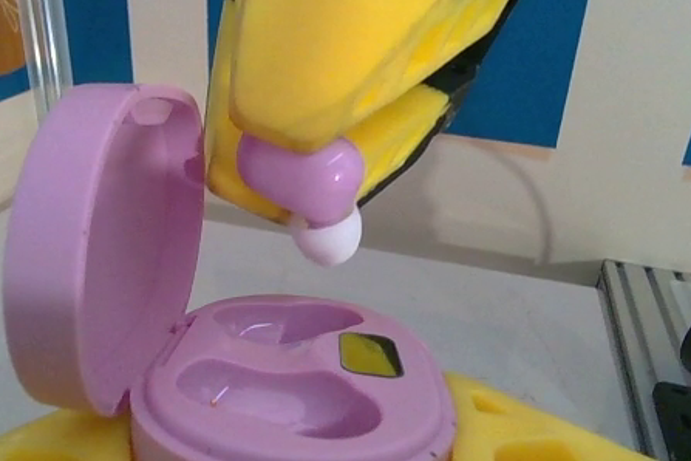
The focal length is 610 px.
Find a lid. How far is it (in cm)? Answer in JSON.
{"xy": [104, 234], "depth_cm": 8.0}
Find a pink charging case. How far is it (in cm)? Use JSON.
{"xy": [251, 430], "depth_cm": 6.1}
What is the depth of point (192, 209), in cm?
10.6
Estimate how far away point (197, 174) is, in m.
0.10
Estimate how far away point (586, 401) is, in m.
0.49
